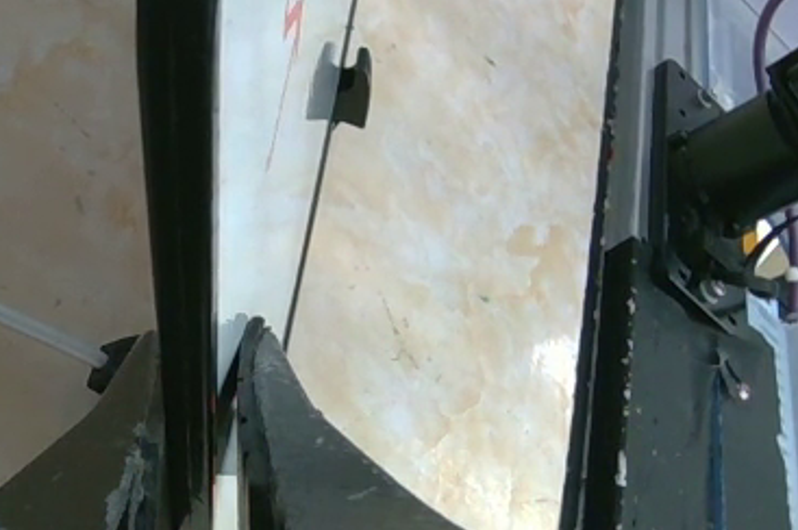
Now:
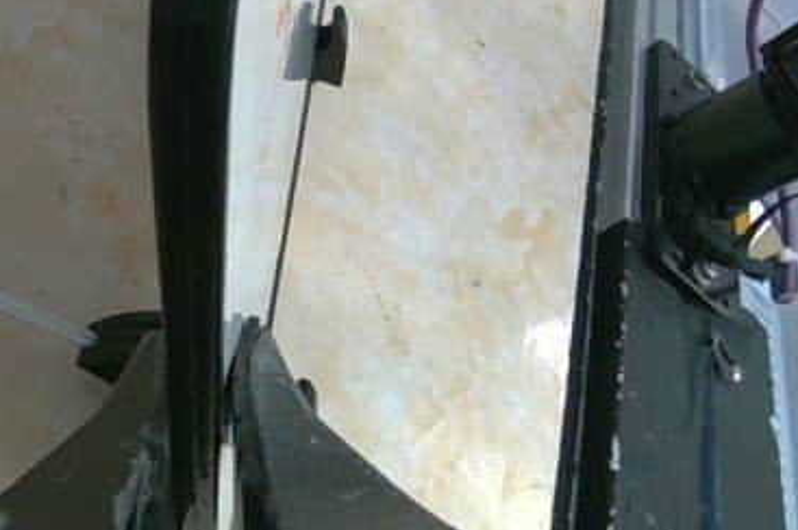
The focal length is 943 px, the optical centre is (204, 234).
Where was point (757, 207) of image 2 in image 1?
[764, 226]
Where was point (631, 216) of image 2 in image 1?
[638, 234]
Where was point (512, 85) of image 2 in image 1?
[520, 103]
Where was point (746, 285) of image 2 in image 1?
[753, 304]
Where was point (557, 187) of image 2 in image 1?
[565, 205]
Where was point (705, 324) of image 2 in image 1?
[712, 342]
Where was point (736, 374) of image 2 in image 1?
[742, 392]
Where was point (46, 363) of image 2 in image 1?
[59, 374]
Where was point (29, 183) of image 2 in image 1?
[45, 194]
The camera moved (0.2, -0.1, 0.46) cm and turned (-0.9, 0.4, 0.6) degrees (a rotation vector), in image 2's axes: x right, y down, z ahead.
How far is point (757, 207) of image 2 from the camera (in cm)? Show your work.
Same point in image 1: (764, 226)
Lens distortion: small
Without the rotation = (764, 226) rotated by (0.9, -0.4, -0.6) degrees = (755, 205)
Parallax in x = 755 − 757 = -2 px, too small to triangulate
Depth by eye ≈ 56.0 cm
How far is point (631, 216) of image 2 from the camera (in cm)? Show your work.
Same point in image 1: (638, 234)
Lens distortion: small
Without the rotation = (638, 234) rotated by (0.9, -0.4, -0.6) degrees = (630, 215)
Parallax in x = 630 − 631 = -1 px, too small to triangulate
Depth by eye ≈ 47.7 cm
